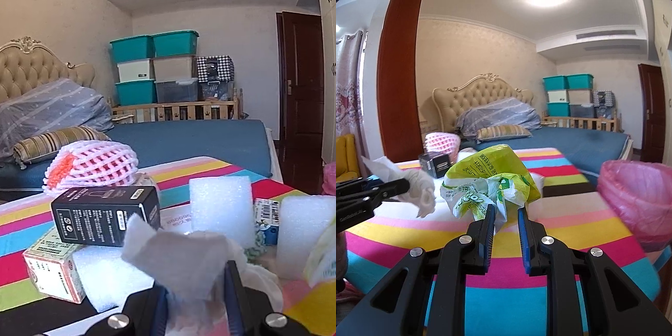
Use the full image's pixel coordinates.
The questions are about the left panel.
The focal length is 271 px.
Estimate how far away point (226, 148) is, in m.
1.253
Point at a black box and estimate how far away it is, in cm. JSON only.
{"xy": [105, 216], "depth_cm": 19.3}
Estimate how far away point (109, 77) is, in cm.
328.1
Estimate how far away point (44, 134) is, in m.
1.318
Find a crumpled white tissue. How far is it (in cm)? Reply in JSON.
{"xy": [185, 262], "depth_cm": 10.8}
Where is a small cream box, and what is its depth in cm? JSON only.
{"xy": [54, 268], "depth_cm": 19.7}
